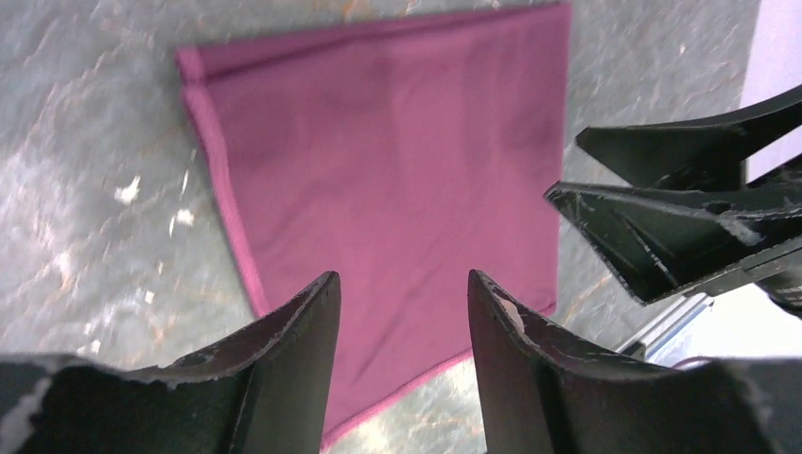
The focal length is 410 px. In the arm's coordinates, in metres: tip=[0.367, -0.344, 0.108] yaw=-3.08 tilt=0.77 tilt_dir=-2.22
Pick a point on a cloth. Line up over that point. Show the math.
Cloth: at (379, 127)
Where the gripper would land: (310, 215)
Offset right in the picture ~ 0.044 m
Offset up in the picture ~ 0.046 m
Picture right, in the arm's axes = (cos(yaw), sin(yaw)) = (cos(-3.08), sin(-3.08)) = (-0.998, -0.062)
Picture up, in the arm's axes = (-sin(yaw), cos(yaw)) = (0.062, -0.998)
Move = offset right * picture right + offset up * picture up = 0.044 * (-0.998, -0.062) + 0.046 * (0.062, -0.998) = (-0.041, -0.049) m
Target = tip + move = (0.367, -0.344) + (-0.041, -0.049) = (0.326, -0.393) m
Length of the move = sqrt((-0.041)**2 + (-0.049)**2) = 0.064 m
Lined up to begin with (within 0.02 m)? 0.064 >= 0.02, so no
